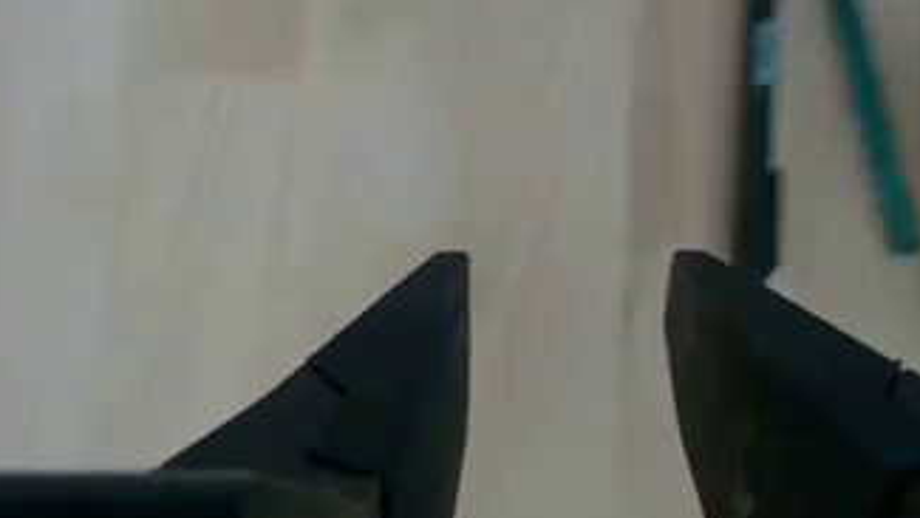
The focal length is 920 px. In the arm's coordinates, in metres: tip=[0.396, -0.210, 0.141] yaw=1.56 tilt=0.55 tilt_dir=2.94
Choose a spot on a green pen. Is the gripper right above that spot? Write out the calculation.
Green pen: at (870, 97)
Spot straight below the gripper: (463, 320)
Gap right in the image ≈ 0.118 m
Gap up in the image ≈ 0.063 m
Image right, in the arm's axes = (cos(yaw), sin(yaw)) = (cos(1.56), sin(1.56)) = (0.011, 1.000)
Image up, in the arm's axes = (-sin(yaw), cos(yaw)) = (-1.000, 0.011)
Move = gap right * image right + gap up * image up = 0.118 * (0.011, 1.000) + 0.063 * (-1.000, 0.011) = (-0.062, 0.119) m
New position = tip + move = (0.396, -0.210) + (-0.062, 0.119) = (0.334, -0.091) m
Distance to move = sqrt((-0.062)^2 + 0.119^2) = 0.134 m
Lined up (within 0.02 m)? 0.134 >= 0.02, so no
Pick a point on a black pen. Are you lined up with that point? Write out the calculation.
Black pen: at (754, 29)
Spot straight below the gripper: (463, 320)
Gap right in the image ≈ 0.083 m
Gap up in the image ≈ 0.083 m
Image right, in the arm's axes = (cos(yaw), sin(yaw)) = (cos(1.56), sin(1.56)) = (0.011, 1.000)
Image up, in the arm's axes = (-sin(yaw), cos(yaw)) = (-1.000, 0.011)
Move = gap right * image right + gap up * image up = 0.083 * (0.011, 1.000) + 0.083 * (-1.000, 0.011) = (-0.082, 0.084) m
New position = tip + move = (0.396, -0.210) + (-0.082, 0.084) = (0.314, -0.126) m
Distance to move = sqrt((-0.082)^2 + 0.084^2) = 0.117 m
Lined up (within 0.02 m)? 0.117 >= 0.02, so no
